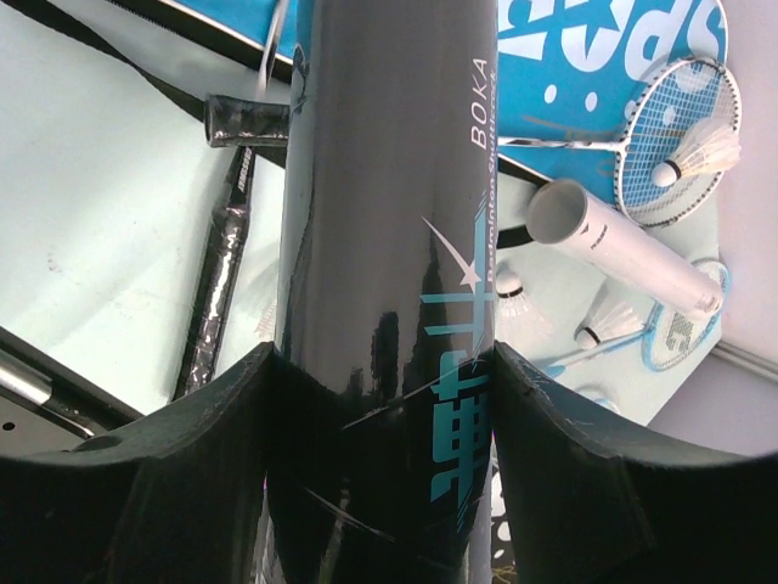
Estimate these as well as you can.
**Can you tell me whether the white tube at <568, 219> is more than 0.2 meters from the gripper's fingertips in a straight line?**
yes

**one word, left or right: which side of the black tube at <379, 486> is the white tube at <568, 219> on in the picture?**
right

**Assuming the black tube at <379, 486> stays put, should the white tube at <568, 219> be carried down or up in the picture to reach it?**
down

